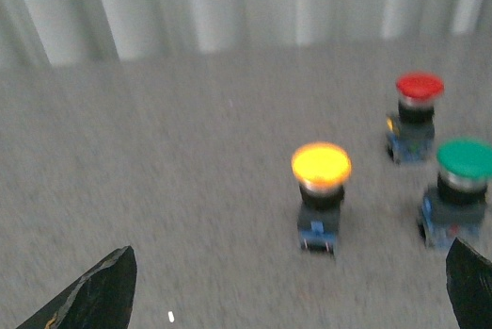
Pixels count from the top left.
Input: Nudging the yellow button seen at (322, 166) so it sits further from the image's vertical centre line means moving it which way, right or left?
[a] right
[b] left
Output: a
Input: To reach the yellow button seen at (322, 166) starting at the green button seen at (470, 158), which would be the wrong way to move in the image, right or left?
[a] right
[b] left
Output: a
Input: Hooking the green button seen at (470, 158) and towing it rightward across the picture would take it which way, away from the centre or toward the centre?
[a] away from the centre
[b] toward the centre
Output: a
